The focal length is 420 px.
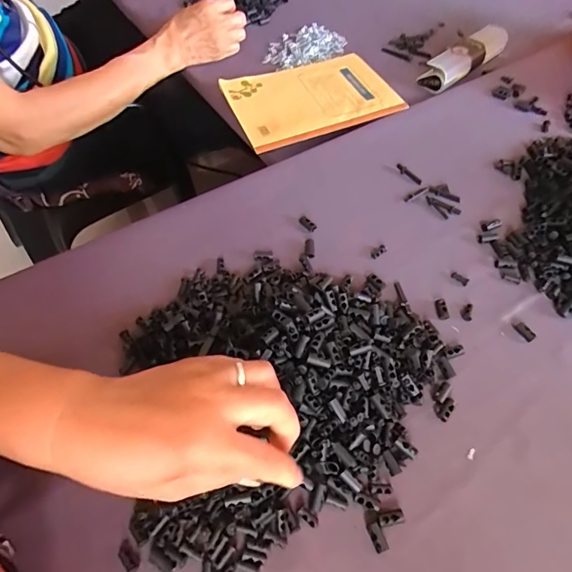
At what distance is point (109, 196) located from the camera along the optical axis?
2.414 feet

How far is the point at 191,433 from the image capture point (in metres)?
0.221

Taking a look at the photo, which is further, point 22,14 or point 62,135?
point 22,14

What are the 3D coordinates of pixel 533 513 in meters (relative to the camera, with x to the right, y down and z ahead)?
(0.177, 0.162, 0.299)

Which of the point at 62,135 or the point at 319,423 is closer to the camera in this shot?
the point at 319,423

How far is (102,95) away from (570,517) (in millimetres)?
647

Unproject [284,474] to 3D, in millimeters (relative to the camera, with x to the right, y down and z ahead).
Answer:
(-1, 113, 252)

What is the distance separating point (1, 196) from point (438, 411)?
744 millimetres

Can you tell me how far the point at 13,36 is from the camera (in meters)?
0.586

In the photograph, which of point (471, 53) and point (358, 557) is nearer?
point (358, 557)

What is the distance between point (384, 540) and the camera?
284 millimetres

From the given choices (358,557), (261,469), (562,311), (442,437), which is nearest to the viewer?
(261,469)

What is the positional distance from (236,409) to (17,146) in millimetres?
476

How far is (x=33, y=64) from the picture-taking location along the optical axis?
60.0cm

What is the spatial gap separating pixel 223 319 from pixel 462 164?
1.123 ft

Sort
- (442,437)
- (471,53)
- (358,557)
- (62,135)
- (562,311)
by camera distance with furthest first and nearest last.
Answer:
(471,53) > (62,135) > (562,311) > (442,437) > (358,557)

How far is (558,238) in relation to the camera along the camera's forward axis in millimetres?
419

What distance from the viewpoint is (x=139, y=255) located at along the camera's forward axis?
16.44 inches

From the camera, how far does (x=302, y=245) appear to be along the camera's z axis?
1.371ft

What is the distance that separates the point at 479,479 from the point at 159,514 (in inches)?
9.14

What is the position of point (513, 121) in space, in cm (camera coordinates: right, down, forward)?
(29.2, -21.1, 53.8)

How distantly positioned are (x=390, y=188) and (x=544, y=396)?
9.92 inches

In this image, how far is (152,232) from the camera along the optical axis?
1.376 ft
